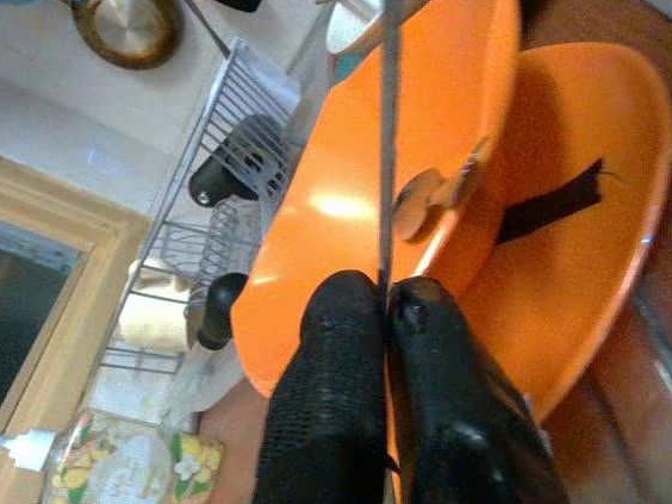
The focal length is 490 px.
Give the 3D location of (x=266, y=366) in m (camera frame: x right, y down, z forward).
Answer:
(-0.033, 0.054, 0.226)

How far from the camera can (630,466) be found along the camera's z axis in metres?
0.125

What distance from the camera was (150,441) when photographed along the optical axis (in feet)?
1.254

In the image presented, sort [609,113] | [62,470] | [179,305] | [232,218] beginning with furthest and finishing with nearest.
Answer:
[232,218]
[179,305]
[62,470]
[609,113]

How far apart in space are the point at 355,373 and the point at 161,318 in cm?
45.5

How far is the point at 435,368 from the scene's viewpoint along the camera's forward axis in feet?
0.215

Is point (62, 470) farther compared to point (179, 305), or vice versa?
point (179, 305)

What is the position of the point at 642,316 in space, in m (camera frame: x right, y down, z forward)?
(0.088, 0.018, 0.136)

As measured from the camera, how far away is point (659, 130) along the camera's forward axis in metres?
0.142

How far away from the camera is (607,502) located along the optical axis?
0.415ft

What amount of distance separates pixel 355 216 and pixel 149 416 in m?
0.374

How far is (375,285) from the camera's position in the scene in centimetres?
9.0

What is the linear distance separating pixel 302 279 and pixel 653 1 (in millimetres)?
201

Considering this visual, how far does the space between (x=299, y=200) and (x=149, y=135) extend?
0.600 metres

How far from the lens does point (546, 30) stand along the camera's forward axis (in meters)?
0.229

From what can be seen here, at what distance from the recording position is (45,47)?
2.295 feet

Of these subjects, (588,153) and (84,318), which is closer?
(588,153)

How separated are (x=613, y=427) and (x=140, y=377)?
0.509m

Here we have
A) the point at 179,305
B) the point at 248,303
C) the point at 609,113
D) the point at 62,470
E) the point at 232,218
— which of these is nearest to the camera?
the point at 609,113

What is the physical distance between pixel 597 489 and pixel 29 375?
0.582 metres

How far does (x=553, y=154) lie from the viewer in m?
0.179

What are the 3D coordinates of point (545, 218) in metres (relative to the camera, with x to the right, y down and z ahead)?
(0.075, -0.012, 0.173)

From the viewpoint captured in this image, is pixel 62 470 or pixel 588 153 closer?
pixel 588 153
